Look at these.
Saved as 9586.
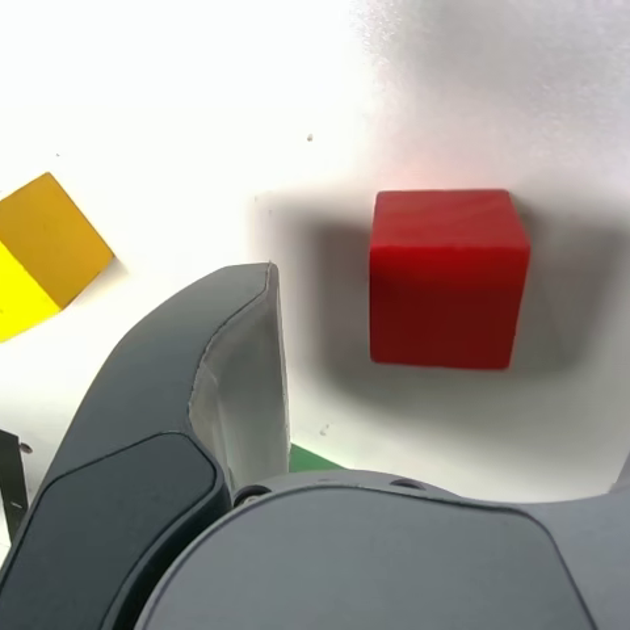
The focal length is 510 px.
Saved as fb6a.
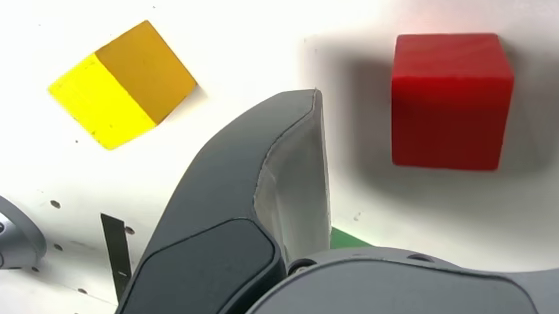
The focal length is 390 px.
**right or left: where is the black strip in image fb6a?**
Left

